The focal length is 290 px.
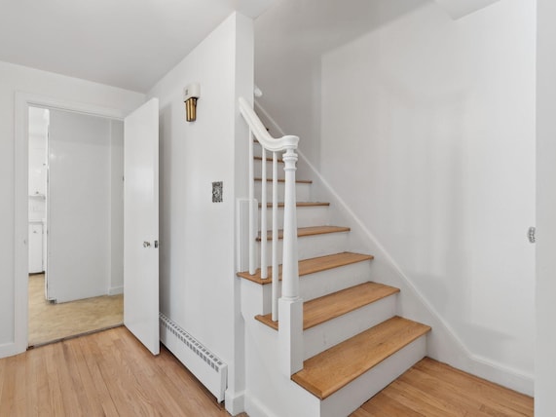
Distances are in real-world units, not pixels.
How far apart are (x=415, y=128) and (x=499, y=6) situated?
74cm

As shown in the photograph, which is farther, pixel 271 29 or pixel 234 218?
pixel 271 29

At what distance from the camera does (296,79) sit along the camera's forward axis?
284 cm

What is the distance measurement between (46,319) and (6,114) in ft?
6.65

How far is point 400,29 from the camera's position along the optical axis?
2.04 m

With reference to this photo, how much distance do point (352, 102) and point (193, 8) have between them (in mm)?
1349

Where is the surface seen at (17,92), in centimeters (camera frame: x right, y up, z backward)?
(-207, 92, -225)

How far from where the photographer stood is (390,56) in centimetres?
210

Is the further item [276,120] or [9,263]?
[276,120]

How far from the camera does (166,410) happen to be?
1599 millimetres

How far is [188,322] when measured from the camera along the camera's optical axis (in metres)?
2.11

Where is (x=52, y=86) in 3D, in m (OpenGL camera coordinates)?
(-1.90, 1.03, -2.40)

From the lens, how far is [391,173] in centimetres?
214

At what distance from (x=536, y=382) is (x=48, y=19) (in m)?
2.66

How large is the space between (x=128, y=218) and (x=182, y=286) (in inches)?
38.1

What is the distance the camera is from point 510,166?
1.61 metres

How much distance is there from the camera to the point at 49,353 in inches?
88.4

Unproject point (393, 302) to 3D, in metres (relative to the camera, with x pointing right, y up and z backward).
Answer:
(0.83, -0.67, -2.07)

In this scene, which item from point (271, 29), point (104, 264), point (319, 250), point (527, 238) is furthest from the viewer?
point (104, 264)

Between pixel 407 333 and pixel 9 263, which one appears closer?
pixel 407 333

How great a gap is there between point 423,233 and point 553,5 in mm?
1591

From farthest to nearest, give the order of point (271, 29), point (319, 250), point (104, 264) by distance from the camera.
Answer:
1. point (104, 264)
2. point (271, 29)
3. point (319, 250)

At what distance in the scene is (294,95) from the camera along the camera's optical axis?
9.42ft
